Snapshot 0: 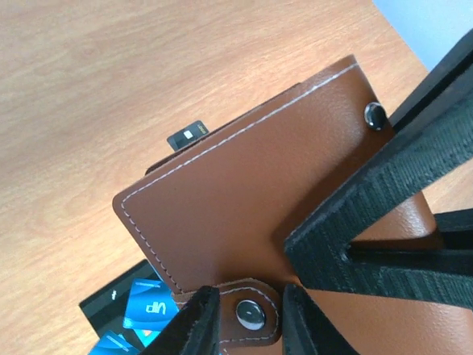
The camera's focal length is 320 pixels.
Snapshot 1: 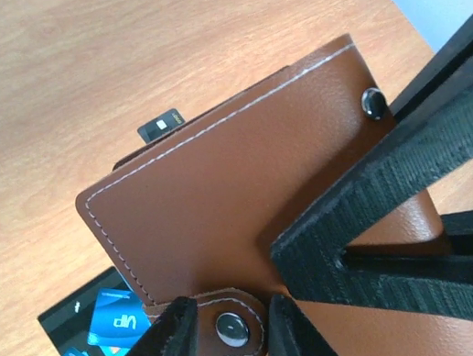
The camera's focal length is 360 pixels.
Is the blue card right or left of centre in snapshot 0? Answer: left
